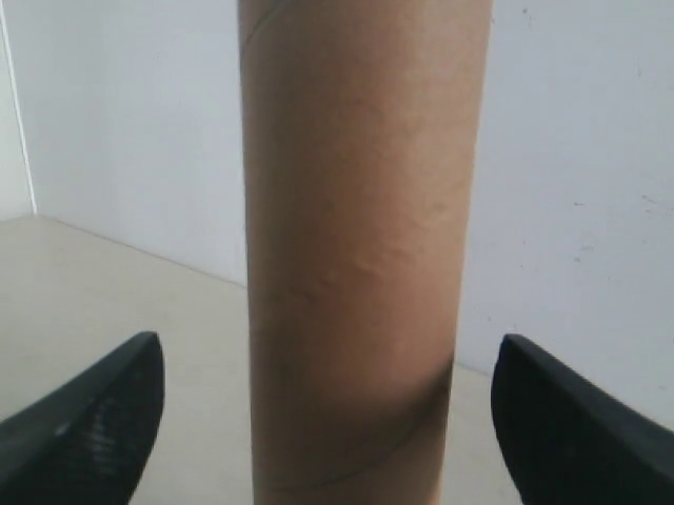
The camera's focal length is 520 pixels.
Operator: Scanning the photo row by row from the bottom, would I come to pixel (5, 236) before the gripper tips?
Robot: no
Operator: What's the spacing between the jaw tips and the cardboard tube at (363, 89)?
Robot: approximately 6.4 centimetres
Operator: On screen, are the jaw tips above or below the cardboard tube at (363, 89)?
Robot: below
